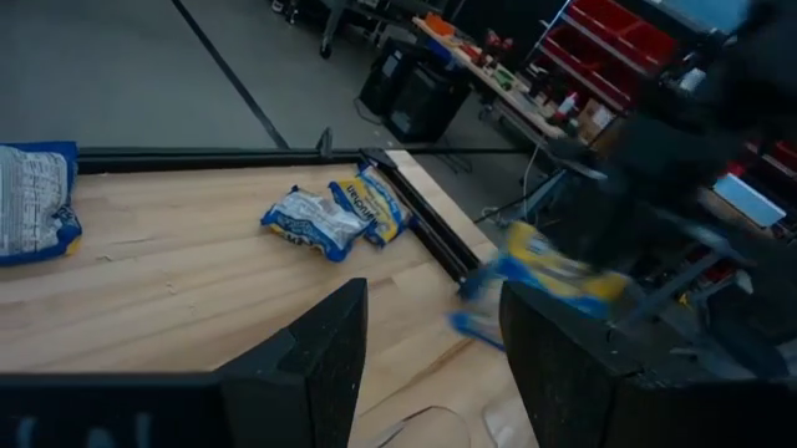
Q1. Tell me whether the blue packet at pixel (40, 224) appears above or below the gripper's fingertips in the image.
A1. Above.

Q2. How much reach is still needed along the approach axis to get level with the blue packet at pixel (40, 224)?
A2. 9.6 in.

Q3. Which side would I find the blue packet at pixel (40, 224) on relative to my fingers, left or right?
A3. Left!

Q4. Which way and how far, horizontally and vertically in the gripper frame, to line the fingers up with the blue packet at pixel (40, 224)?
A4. Left by 13.3 in / down by 2.6 in.

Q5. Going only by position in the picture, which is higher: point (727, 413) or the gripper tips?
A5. The gripper tips.

